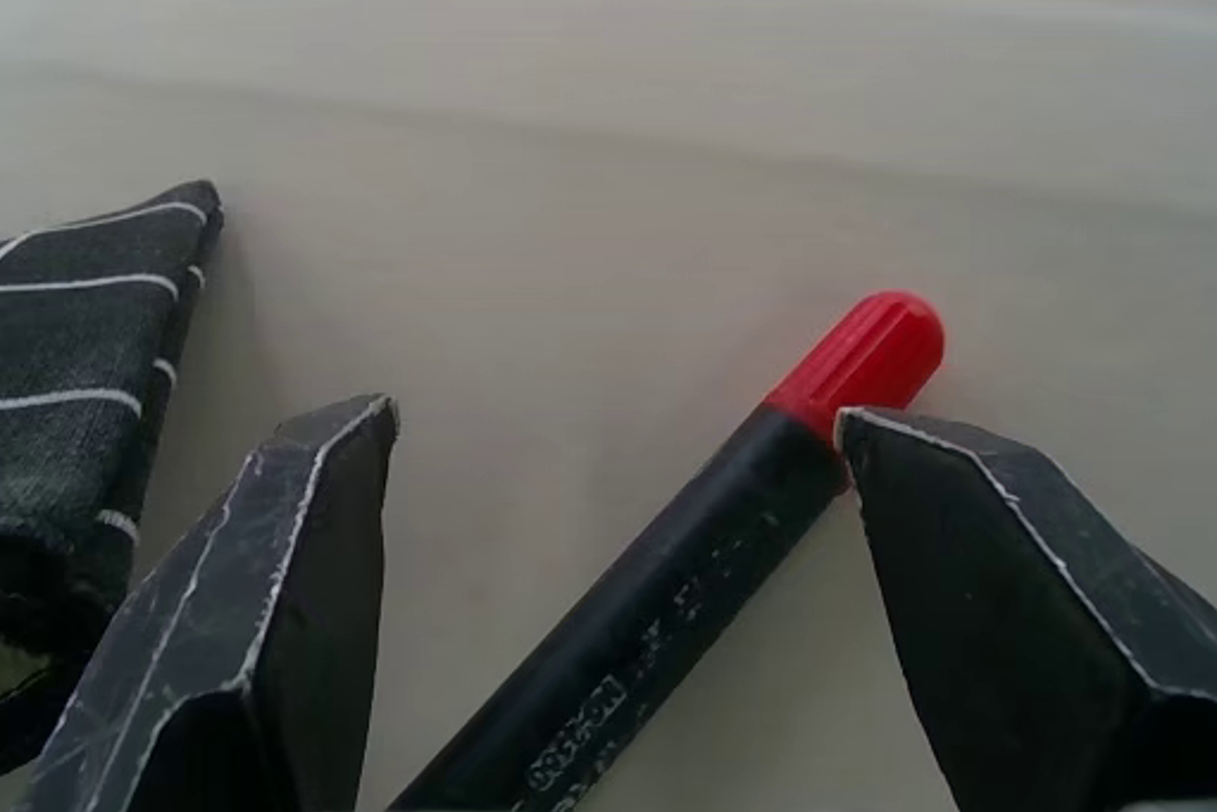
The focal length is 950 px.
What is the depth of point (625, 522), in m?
0.14
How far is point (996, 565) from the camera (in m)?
0.07
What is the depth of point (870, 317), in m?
0.14
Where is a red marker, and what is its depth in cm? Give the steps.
Location: (751, 494)
Endpoints: (639, 537), (730, 621)
Apparent span = √((730 - 639)² + (621 - 537)²) = 124 px
Physical span ≈ 1.6 cm
Distance from the camera = focal length × physical span / apparent span = 950 × 1.6 / 124 = 12.3 cm
